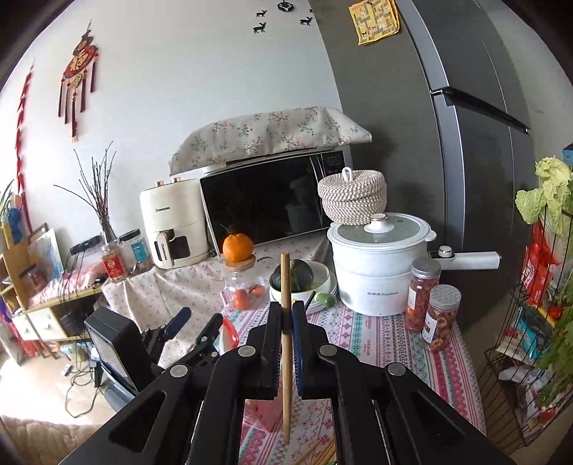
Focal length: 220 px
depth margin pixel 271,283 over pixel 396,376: 476 mm
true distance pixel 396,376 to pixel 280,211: 626 mm
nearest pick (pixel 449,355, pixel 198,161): pixel 449,355
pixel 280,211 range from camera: 660 mm
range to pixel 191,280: 707 mm
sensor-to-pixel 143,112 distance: 699 mm
